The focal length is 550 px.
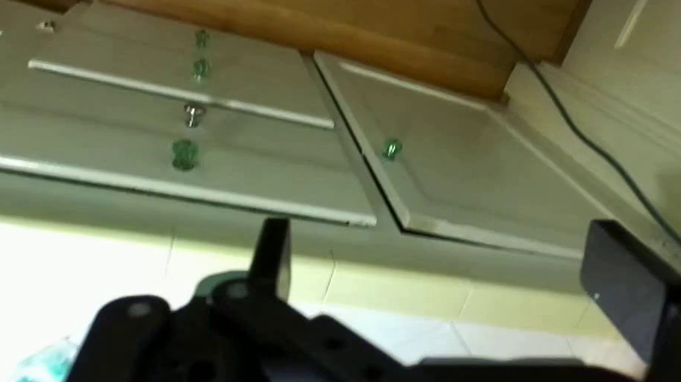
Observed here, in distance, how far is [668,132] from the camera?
104.6 centimetres

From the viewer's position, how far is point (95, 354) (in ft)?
0.310

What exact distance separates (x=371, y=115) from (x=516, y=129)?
449 mm

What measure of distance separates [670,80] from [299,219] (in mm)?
892

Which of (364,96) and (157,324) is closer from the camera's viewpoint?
(157,324)

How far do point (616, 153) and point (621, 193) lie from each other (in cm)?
11.0

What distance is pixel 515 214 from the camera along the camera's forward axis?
780mm

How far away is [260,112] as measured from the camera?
86.2 cm

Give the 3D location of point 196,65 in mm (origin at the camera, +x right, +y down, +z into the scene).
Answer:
(-239, -208, 902)

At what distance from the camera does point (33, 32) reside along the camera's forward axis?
0.902 meters

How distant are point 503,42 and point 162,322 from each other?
1463mm

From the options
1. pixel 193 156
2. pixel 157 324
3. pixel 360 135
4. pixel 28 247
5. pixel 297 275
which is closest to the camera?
pixel 157 324

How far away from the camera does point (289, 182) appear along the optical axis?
66.0 cm

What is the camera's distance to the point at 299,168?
2.317 feet

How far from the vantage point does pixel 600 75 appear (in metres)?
1.306

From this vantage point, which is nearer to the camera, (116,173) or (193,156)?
(116,173)

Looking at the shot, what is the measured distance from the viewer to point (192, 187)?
1.900 feet

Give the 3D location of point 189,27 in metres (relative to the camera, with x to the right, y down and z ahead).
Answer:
(-0.339, -0.368, 1.212)

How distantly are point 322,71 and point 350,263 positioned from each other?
2.460ft

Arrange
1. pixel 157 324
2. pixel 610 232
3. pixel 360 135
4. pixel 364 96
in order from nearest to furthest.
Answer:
pixel 157 324 → pixel 610 232 → pixel 360 135 → pixel 364 96

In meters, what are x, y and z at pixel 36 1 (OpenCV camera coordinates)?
(-0.657, -0.412, 1.166)

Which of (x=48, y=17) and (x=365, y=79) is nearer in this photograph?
(x=48, y=17)

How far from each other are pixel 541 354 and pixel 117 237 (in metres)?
0.499
